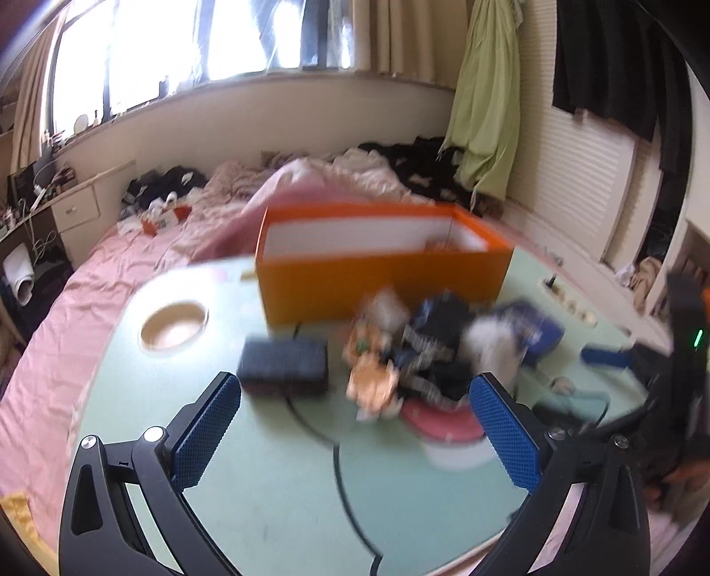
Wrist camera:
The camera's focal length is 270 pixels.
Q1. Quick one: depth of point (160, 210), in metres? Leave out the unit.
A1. 0.851

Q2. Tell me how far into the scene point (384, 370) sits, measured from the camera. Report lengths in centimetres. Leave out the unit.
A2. 16.5

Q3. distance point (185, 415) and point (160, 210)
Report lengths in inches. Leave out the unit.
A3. 44.1

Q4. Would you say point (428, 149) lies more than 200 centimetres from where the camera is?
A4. No.

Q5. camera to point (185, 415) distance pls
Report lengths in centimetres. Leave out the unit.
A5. 7.1

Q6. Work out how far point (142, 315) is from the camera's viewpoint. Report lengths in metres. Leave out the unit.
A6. 0.225

